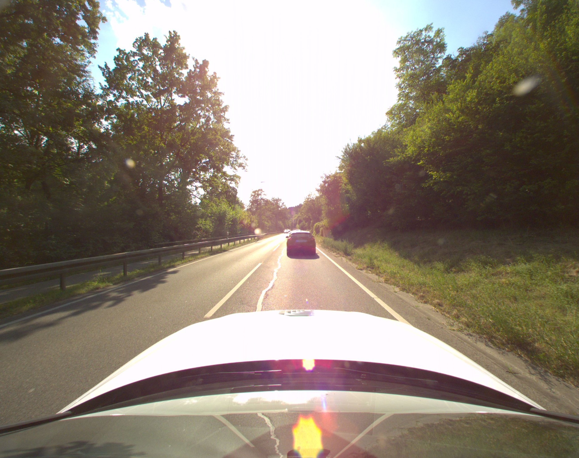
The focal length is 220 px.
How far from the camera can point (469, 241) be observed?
7.19 metres

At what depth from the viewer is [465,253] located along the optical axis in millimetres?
6740

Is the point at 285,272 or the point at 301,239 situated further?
the point at 301,239

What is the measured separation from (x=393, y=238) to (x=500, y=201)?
5462mm

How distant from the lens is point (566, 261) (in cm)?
437

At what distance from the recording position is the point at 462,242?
24.0 feet

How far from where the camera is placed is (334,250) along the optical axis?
14747 mm

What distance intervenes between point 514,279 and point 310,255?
923 centimetres

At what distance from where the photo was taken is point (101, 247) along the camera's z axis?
1020cm

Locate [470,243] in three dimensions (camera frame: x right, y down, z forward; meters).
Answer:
(5.69, 0.51, 6.95)

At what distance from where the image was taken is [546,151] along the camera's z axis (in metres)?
5.45

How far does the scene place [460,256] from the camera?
6.49 m

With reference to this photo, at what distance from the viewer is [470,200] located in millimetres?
7289

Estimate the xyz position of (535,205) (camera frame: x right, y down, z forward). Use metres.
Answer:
(7.38, -0.66, 6.60)

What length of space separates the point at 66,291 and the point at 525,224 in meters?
13.5

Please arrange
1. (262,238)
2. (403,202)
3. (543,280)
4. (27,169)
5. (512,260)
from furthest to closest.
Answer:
(262,238)
(27,169)
(403,202)
(512,260)
(543,280)

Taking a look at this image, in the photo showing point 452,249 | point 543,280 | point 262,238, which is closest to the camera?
point 543,280

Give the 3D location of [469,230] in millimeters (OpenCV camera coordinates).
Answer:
(6698, 86, 8260)

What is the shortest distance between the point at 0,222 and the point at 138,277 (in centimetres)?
463

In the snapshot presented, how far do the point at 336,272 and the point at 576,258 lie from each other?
213 inches

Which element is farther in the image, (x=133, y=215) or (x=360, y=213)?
(x=360, y=213)

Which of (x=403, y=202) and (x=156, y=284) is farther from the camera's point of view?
(x=403, y=202)

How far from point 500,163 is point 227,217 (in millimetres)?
25852
